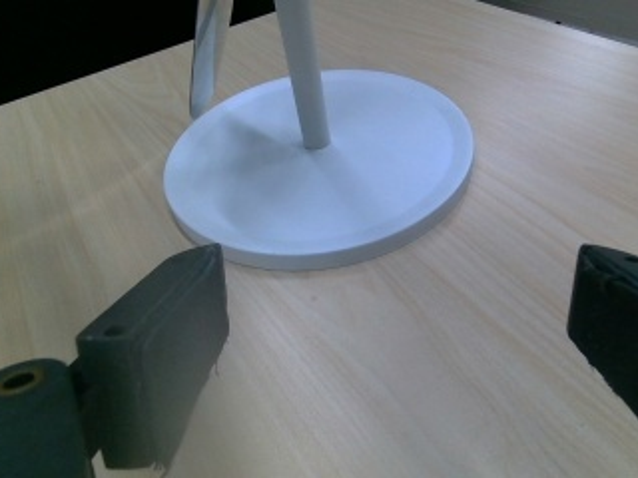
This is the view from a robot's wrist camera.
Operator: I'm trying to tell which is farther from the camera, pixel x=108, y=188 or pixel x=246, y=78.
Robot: pixel x=246, y=78
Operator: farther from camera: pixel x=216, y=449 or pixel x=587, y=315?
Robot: pixel x=216, y=449
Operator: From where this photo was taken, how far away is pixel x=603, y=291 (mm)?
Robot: 77 millimetres
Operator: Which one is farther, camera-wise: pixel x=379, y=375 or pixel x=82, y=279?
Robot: pixel x=82, y=279
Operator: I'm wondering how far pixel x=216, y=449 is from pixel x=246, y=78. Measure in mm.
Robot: 326 millimetres
